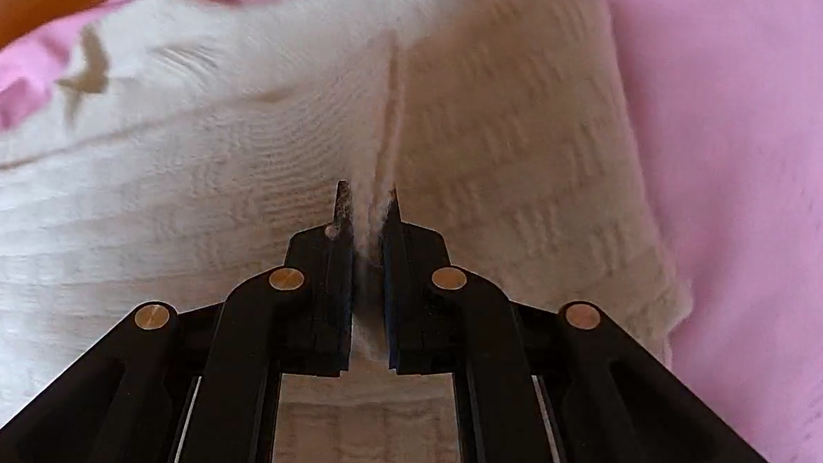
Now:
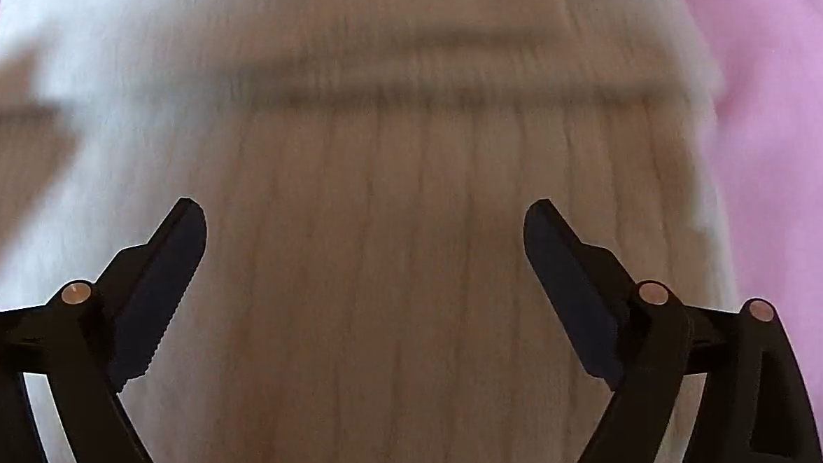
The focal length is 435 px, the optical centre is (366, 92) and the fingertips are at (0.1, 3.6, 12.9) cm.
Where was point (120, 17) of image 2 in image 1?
[20, 262]
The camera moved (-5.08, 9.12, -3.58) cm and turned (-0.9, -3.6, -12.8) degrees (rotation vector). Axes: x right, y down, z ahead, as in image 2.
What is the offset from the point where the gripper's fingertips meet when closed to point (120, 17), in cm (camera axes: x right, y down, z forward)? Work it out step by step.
In image 1: (20, 262)
Lens distortion: too large to triangulate
Estimated depth ≈ 20.6 cm
Right of the camera ≈ -13.4 cm
Down from the camera ≈ -4.0 cm
Offset = (right, down, depth) − fingertips = (-13.4, -4.0, 20.6) − (0.1, 3.6, 12.9) = (-13.5, -7.6, 7.7) cm
Would closing now pinch that exact spot? no
